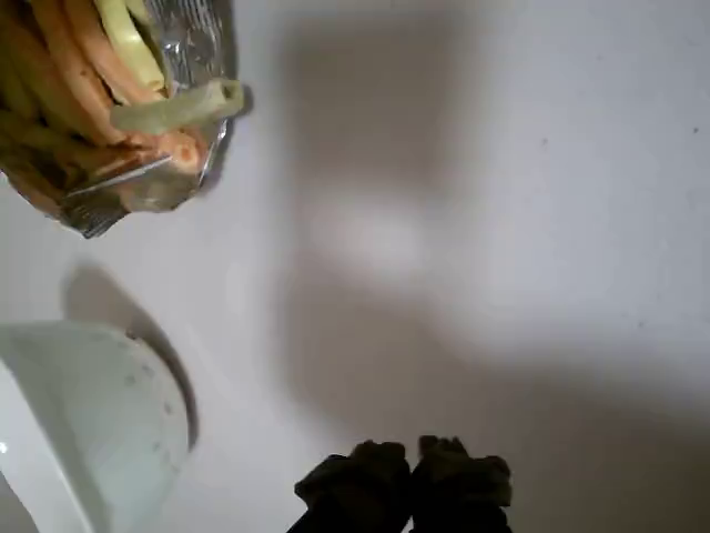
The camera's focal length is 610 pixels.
Which is farther from the spot the photo was taken from, the point at <457, 172> or the point at <306, 137>?
I think the point at <306, 137>.

Compare the depth of the table located at <499, 222> and the point at <375, 261>. Which is farther?
The point at <375, 261>.

What is the distance between the camera and the point at <317, 271>? Report lengths in cm.
It's roughly 16.7 centimetres from the lens.

does the camera sit more than 6.6 centimetres from the point at <551, 500>
Yes.

Roughly how far is the point at <375, 261> from the point at <678, 44> in the actual scene? Report lengths in cm.
~9.2 centimetres

Depth of the point at <678, 44> from the viewer? Report lengths in cm.
Roughly 9.5 centimetres from the viewpoint.

Range to the point at <643, 119>? Report lengths in cm.
10.4 centimetres.

